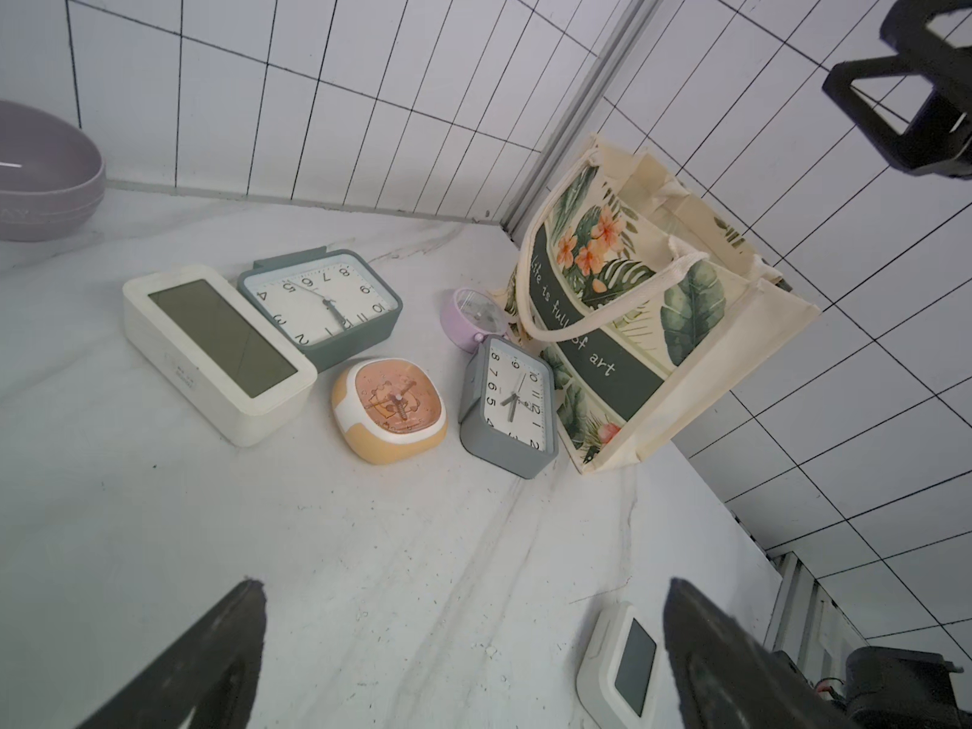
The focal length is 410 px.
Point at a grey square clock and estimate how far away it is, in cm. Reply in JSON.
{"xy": [508, 388], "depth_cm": 46.1}
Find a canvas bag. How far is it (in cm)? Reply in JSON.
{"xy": [650, 305], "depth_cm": 40.2}
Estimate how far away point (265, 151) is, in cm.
50.1
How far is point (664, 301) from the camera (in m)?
0.394
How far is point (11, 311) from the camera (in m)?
0.291
